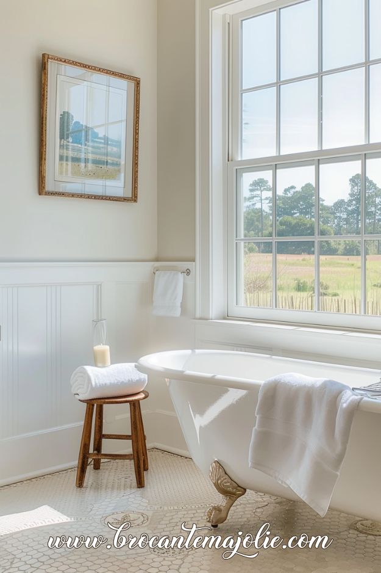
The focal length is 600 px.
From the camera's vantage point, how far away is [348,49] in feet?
9.31

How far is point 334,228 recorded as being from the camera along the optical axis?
9.50 ft

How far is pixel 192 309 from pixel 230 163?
837 millimetres

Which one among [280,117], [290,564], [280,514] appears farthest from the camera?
[280,117]

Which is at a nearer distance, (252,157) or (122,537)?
(122,537)

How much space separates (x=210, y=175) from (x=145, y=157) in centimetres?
46

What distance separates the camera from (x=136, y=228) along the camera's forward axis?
3500mm

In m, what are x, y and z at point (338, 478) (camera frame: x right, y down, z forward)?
(0.50, 0.64, 2.02)

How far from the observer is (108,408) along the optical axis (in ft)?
11.0

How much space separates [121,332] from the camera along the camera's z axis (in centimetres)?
339

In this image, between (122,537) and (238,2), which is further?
(238,2)

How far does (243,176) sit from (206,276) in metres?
0.58

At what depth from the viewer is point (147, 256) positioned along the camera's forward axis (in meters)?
3.56

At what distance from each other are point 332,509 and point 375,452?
0.31 meters

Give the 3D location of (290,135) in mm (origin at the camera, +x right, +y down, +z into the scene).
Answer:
(510, -770, 3066)

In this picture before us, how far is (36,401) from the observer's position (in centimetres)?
304

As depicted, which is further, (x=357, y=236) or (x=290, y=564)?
(x=357, y=236)

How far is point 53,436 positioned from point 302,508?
131 cm

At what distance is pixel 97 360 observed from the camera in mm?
2969

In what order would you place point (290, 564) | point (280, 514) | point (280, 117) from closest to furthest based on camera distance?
point (290, 564), point (280, 514), point (280, 117)

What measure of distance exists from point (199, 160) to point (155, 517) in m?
1.85

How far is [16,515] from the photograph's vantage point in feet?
8.34

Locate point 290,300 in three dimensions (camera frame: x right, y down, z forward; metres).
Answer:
(0.51, 0.07, 3.09)
